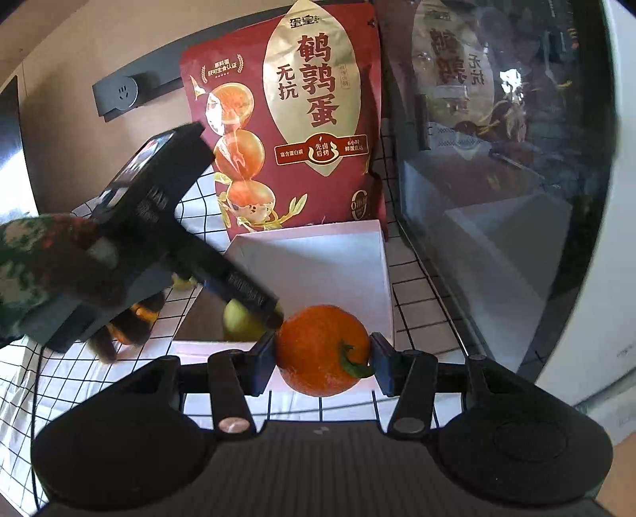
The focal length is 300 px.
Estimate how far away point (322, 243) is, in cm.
37.9
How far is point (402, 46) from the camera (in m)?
0.235
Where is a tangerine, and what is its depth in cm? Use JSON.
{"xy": [323, 347], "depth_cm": 11.7}
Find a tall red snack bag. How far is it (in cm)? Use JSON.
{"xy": [283, 94], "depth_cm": 31.3}
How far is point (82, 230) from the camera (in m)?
0.139
